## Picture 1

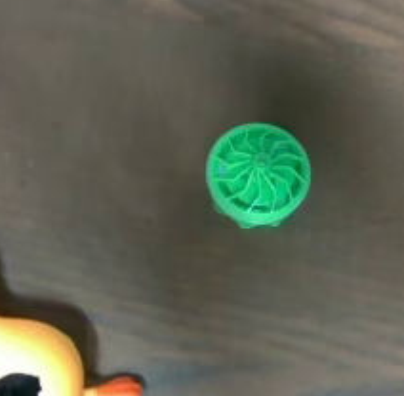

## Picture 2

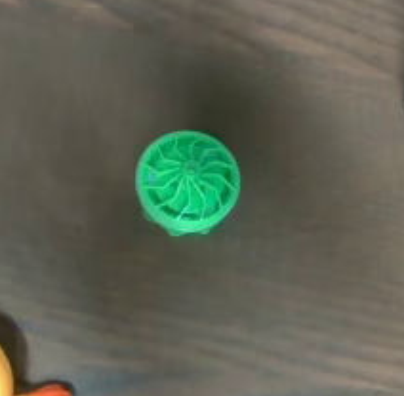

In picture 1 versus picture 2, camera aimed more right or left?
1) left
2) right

1) left

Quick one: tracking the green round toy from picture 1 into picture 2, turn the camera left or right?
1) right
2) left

2) left

